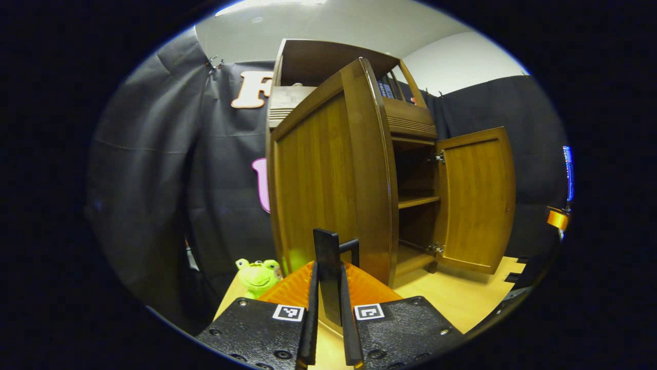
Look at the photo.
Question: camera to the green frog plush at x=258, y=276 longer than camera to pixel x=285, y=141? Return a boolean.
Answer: true

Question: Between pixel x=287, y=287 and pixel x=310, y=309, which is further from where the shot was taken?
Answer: Pixel x=287, y=287 sits farther back.

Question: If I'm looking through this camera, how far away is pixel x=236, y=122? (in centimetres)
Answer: Looks like 63 cm.

